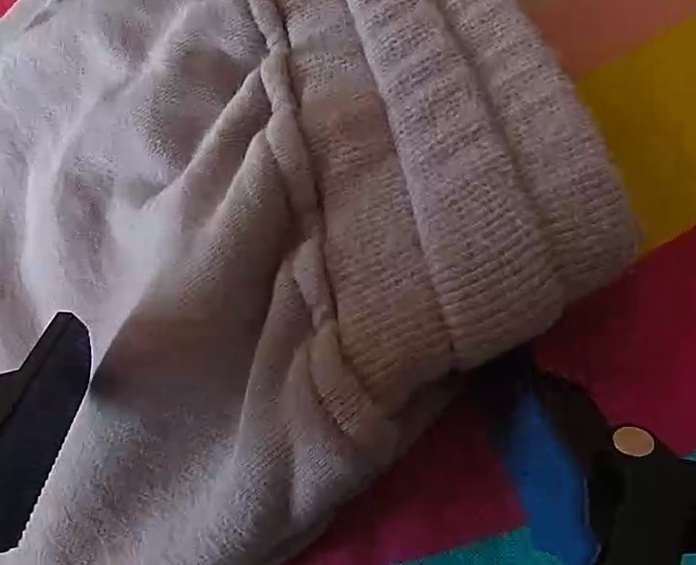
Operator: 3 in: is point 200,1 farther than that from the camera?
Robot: Yes.
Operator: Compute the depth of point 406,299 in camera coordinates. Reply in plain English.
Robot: 4.2 in from the camera.
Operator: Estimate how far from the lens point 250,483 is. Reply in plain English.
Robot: Point 250,483 sits about 4.4 in away.
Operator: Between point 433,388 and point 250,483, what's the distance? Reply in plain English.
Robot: Around 1.6 in, point to point.
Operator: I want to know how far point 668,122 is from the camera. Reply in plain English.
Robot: Depth: 4.7 in.
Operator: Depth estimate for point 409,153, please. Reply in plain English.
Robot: It's roughly 4.4 in from the lens.
